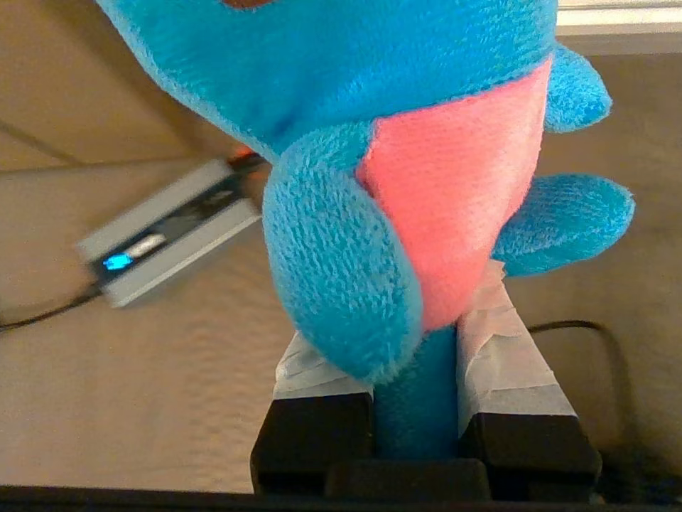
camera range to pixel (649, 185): 66.5 centimeters
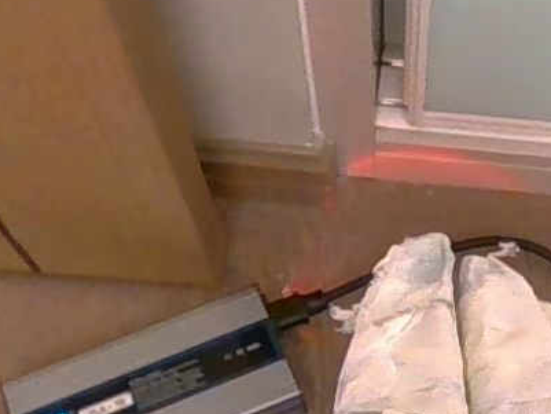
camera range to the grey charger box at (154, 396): 66.6 centimeters
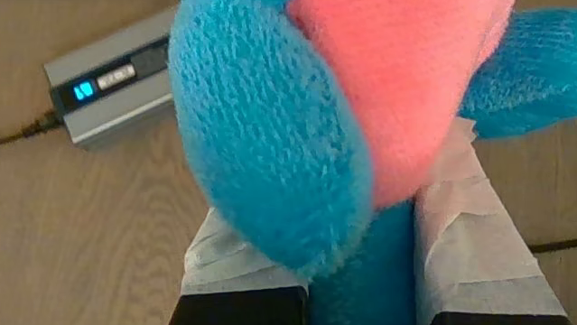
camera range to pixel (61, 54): 68.3 centimeters
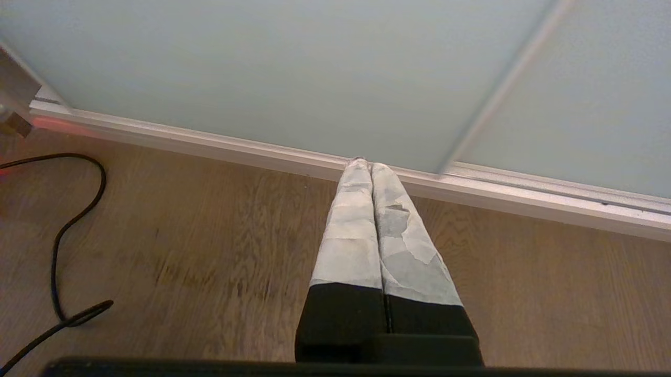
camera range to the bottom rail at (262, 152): 72.3 centimeters
